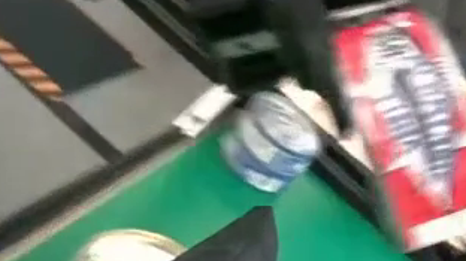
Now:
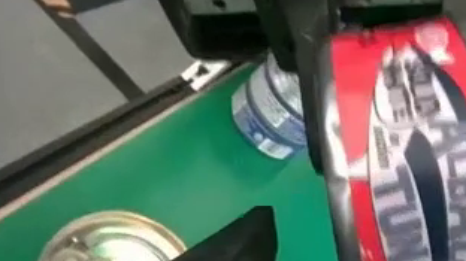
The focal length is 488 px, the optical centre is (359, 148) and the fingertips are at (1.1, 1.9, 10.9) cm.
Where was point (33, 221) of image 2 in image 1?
[60, 247]
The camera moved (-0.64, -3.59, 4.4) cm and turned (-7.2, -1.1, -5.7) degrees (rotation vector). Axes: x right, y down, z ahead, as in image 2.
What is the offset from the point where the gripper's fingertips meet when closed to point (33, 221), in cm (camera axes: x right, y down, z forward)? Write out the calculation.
In image 1: (60, 247)
Lens distortion: small
Corrected for the turn = (60, 247) rotated by (7.2, 1.1, 5.7) degrees = (72, 155)
Disparity in y = 155 - 221 = -66 px
Pixels from centre = 155 - 148 = 7 px
Depth = (focal length * move down - pixels from centre * move ahead) / disparity = (488 * (-3.59) - 7 * 4.4) / (-66) = (-1751.92 - 30.8) / (-66) = -1782.72 / (-66) = 27.0 cm
Right of the camera ~ -18.3 cm
Down from the camera ~ 4.1 cm
Offset = (right, down, depth) - fingertips = (-18.3, 4.1, 27.0) - (1.1, 1.9, 10.9) = (-19.4, 2.2, 16.1) cm
Between the fingers? no
